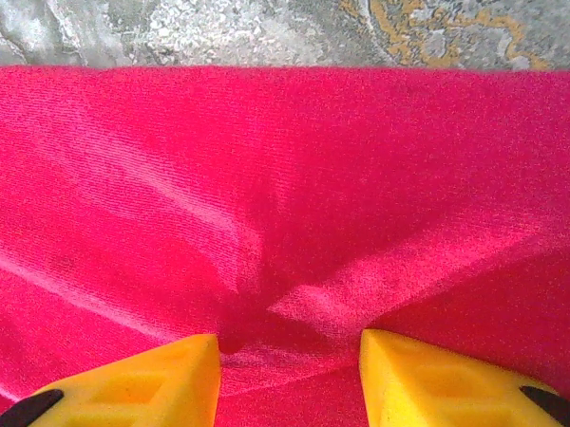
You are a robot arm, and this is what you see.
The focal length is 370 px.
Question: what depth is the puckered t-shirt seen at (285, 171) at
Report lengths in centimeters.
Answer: 8.4 cm

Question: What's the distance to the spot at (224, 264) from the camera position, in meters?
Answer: 0.095 m

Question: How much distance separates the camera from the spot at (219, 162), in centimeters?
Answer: 8.7 cm

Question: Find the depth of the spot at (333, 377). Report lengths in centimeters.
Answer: 9.7 cm

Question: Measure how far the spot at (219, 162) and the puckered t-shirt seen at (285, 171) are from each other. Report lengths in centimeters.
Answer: 1.6 cm

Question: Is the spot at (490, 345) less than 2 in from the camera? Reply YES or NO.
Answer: NO

